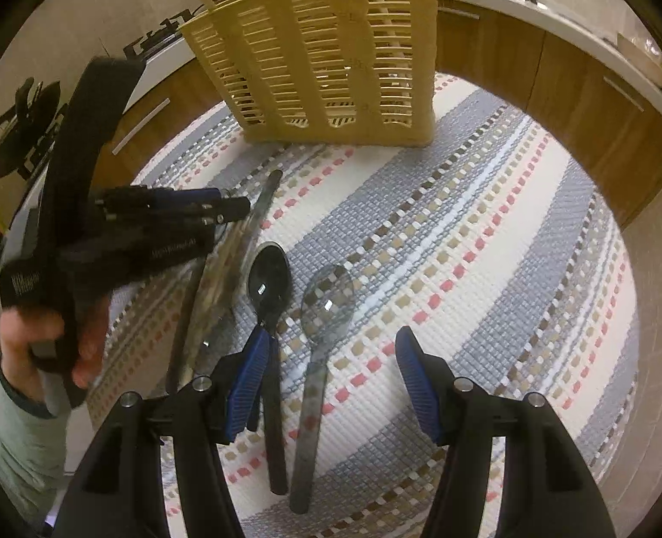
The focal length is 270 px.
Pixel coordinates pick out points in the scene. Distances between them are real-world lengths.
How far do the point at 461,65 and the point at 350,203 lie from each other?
2.473 feet

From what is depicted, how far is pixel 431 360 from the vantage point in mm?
94

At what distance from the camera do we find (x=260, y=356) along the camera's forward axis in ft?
0.36

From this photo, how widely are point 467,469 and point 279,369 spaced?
0.13 meters

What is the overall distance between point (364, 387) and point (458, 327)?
0.215 feet

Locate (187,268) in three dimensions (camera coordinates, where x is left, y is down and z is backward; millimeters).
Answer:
(120, -1, -200)

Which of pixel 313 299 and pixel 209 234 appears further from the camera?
pixel 313 299

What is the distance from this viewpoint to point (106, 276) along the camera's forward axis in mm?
83

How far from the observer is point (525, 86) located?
0.44 meters

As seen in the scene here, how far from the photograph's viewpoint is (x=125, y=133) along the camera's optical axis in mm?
323

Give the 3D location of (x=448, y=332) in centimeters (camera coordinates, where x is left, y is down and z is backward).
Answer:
(-7.0, 3.8, -14.3)

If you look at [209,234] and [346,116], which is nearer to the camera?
[209,234]

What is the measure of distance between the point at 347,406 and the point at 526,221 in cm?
17.8

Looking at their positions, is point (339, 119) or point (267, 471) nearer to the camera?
point (267, 471)

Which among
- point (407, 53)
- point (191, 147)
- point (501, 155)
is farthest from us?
point (191, 147)

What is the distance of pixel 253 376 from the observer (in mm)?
98

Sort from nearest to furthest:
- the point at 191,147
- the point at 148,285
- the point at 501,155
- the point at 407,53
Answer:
the point at 407,53
the point at 501,155
the point at 148,285
the point at 191,147

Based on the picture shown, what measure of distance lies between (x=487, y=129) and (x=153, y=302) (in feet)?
1.13

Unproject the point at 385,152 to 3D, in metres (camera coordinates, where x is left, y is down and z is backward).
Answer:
(-0.045, -0.096, -0.201)

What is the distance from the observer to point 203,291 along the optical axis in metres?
0.19

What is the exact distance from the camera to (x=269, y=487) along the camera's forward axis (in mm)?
125

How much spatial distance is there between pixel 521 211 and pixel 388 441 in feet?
0.60

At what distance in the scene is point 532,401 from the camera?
6.0 cm
